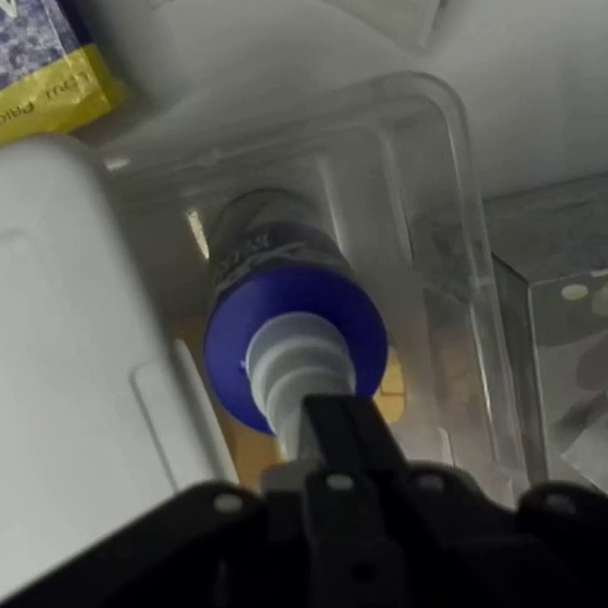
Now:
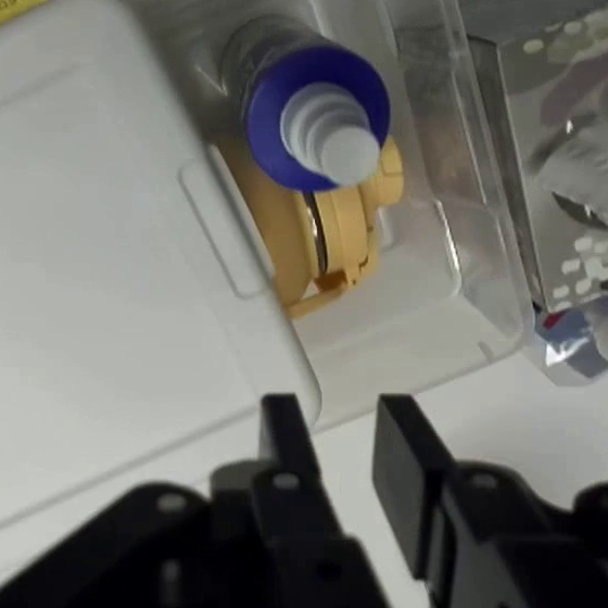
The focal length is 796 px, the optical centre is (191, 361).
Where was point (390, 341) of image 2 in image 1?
hidden
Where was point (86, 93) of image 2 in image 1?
[11, 279]
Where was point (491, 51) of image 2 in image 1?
[521, 288]
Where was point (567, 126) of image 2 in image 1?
out of view
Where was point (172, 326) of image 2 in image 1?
hidden
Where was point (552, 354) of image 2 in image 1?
out of view
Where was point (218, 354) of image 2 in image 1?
hidden
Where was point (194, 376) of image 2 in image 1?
out of view
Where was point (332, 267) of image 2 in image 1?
hidden
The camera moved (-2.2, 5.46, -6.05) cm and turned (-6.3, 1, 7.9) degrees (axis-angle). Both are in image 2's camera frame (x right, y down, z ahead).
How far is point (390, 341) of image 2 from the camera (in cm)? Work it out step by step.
Same point in image 1: hidden, so can't triangulate
Depth ~ 40.6 cm
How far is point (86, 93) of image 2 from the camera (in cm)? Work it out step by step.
Same point in image 1: (11, 279)
Lens distortion: small
With the camera's turn undone = (11, 279) rotated by (6.3, -1, -7.9) degrees = (-22, 216)
Shift in y = 216 - 93 = 123 px
Pixels from centre = 216 - 361 = -145 px
Depth = (focal length * move down - pixels from centre * move ahead) / shift = (796 * 5.46 - (-145) * (-6.05)) / 123 = (4346.16 - 877.25) / 123 = 3468.91 / 123 = 28.2 cm
